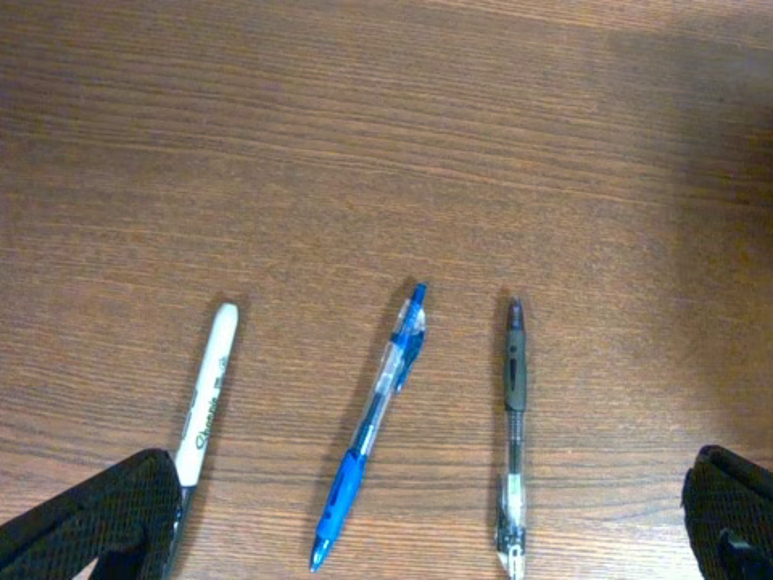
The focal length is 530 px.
Question: If the white marker @ <190, 451> should be pushed toward the blue pen @ <409, 331>, do the fingers go on its left or right side in the camera image?
Answer: left

Question: If I put my fingers on the left side of the white marker @ <190, 451>, from the camera's view, are they between the white marker @ <190, 451> and the blue pen @ <409, 331>?
Answer: no

Question: Using top-left origin pixel coordinates, which of the white marker @ <190, 451> or the blue pen @ <409, 331> has the minimum vertical coordinate?
Answer: the blue pen

